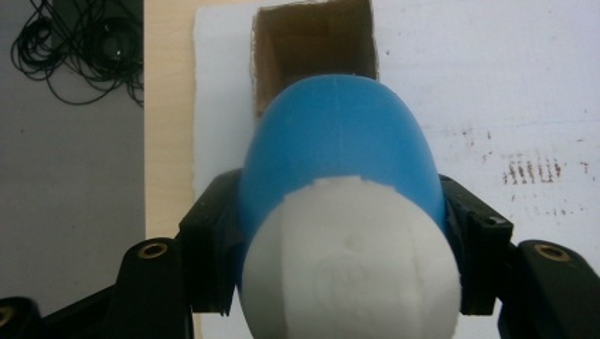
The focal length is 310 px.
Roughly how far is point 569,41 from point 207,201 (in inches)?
20.80

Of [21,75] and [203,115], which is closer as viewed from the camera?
[203,115]

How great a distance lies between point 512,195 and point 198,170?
426 millimetres

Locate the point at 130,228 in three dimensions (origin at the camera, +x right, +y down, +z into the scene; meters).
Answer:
(-0.635, 0.219, 1.144)

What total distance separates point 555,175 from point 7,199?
1.696 meters

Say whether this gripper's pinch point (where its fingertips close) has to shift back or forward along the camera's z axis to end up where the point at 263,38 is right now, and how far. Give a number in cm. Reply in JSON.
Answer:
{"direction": "forward", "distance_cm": 17.9}

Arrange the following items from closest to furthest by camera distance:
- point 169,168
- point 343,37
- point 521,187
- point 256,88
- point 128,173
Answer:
point 256,88
point 343,37
point 521,187
point 169,168
point 128,173

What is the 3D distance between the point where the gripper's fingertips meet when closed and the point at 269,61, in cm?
24.3

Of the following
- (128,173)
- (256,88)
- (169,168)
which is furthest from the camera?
(128,173)

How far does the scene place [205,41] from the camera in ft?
1.496

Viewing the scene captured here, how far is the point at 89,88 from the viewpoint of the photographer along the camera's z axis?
1.196 m

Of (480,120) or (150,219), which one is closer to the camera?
(480,120)

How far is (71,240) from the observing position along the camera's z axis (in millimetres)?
1165

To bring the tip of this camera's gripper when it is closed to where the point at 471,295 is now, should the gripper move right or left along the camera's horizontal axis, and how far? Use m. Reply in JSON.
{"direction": "right", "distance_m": 0.034}

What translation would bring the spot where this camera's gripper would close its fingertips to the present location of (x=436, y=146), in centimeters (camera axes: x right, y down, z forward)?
(17.2, -3.9, 29.5)

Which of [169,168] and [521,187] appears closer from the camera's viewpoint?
[521,187]

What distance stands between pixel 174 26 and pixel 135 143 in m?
0.826

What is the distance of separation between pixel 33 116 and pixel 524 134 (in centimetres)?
159.8

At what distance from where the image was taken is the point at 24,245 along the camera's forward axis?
1.185 m

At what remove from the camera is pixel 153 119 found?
46.8cm

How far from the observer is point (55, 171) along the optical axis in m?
1.191

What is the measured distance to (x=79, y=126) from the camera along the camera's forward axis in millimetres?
1192

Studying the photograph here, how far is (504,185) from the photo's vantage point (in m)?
0.397

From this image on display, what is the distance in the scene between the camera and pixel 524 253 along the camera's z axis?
0.219 feet

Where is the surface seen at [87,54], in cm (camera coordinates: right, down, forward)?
(-80.8, -43.8, 115.2)

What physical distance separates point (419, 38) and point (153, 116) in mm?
404

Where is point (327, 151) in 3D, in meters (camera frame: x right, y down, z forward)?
(0.007, -0.004, 0.075)
